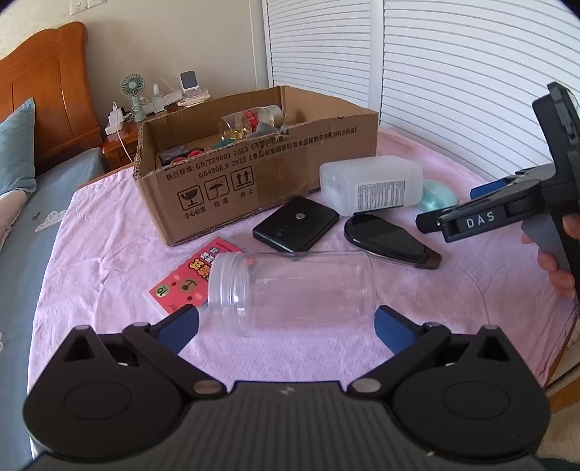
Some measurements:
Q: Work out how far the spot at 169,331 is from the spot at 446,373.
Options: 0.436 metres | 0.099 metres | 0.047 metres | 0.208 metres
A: 0.099 metres
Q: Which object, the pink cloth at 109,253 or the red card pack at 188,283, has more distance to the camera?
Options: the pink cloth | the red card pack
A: the pink cloth
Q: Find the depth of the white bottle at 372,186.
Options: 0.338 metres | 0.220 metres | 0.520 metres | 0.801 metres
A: 0.220 metres
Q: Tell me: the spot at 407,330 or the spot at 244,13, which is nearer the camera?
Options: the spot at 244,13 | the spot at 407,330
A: the spot at 407,330
